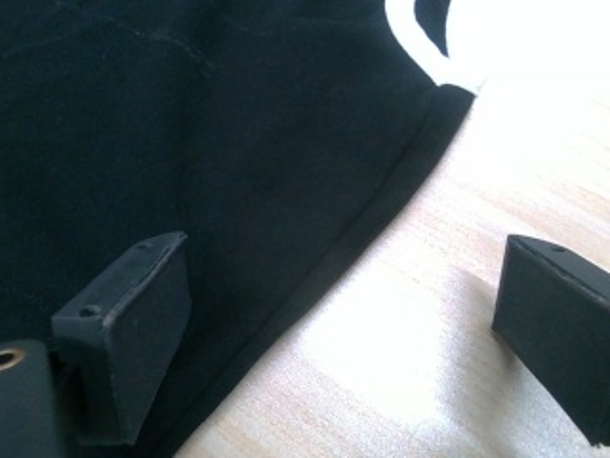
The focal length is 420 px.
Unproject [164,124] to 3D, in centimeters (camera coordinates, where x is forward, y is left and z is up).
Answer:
(13.3, 4.5, 3.3)

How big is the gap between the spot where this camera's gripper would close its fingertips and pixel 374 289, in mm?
14

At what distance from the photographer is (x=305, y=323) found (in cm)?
10.9

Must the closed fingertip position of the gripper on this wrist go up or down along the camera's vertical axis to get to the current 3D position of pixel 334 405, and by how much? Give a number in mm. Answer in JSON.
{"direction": "down", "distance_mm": 36}

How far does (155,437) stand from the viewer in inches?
3.56

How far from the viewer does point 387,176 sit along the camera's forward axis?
0.13 m

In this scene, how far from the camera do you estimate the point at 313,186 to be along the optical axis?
0.384 ft

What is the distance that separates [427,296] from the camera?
0.11 m

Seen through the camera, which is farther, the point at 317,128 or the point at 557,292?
the point at 317,128

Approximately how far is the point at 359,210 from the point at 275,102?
4.7 centimetres

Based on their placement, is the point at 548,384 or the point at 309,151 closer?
the point at 548,384

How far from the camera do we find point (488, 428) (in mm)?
98

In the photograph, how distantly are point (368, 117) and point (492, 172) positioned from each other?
0.04 metres

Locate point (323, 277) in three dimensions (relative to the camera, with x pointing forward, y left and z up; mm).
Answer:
(114, -5, -13)

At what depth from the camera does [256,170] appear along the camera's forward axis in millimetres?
118

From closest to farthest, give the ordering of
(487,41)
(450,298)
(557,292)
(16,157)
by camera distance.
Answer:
(557,292)
(450,298)
(16,157)
(487,41)

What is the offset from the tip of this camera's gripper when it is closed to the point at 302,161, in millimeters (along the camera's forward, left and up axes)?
(8, 10, 26)

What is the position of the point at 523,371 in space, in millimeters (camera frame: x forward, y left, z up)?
(104, -55, -36)

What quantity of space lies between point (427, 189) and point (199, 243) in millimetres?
70

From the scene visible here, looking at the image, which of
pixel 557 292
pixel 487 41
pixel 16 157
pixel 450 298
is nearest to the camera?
pixel 557 292

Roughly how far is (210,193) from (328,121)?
0.145 ft

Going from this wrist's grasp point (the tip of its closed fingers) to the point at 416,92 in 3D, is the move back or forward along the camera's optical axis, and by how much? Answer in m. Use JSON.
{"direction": "forward", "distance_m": 0.031}

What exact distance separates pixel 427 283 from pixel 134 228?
0.08 m

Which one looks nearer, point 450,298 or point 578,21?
point 450,298

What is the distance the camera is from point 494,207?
0.12 m

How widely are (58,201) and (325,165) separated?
7.9 centimetres

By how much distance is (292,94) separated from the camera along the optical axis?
139 millimetres
